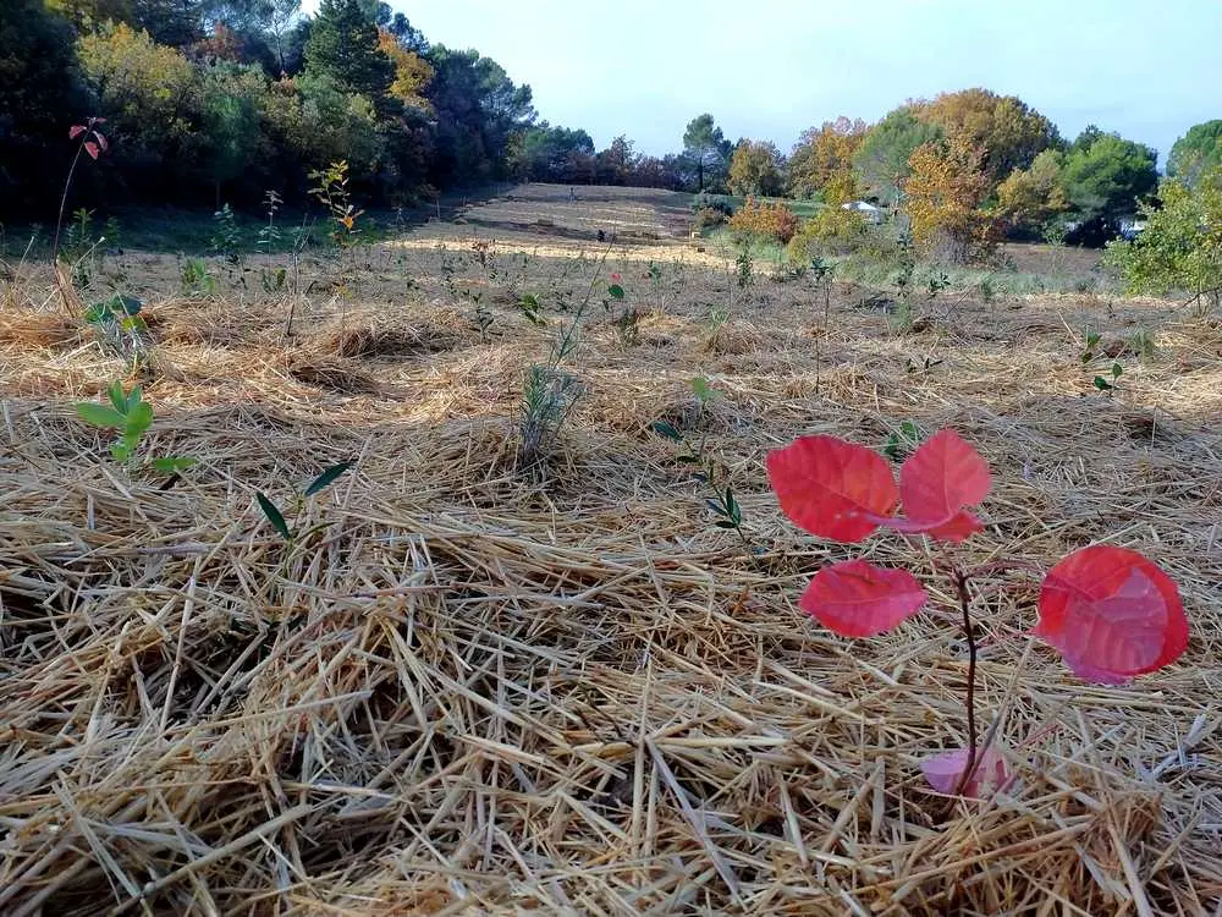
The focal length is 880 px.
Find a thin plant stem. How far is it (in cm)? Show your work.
Pixel: (970, 680)
Opposite edges: (961, 792), (965, 575)
Size in the image = √((965 − 961)² + (792 − 575)²) = 217 px
True size ≈ 8.6 cm
Depth = focal length × true size ÷ size in the image = 880 × 8.6 ÷ 217 = 34.9 cm
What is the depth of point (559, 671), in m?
0.480
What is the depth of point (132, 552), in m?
0.529
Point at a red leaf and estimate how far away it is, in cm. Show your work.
Pixel: (1111, 614)
Opposite edges: (1042, 586), (1187, 646)
Size in the image = √((1187 − 1042)² + (646 − 586)²) = 157 px
True size ≈ 6.0 cm
Depth = focal length × true size ÷ size in the image = 880 × 6.0 ÷ 157 = 33.6 cm
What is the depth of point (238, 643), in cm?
48.2
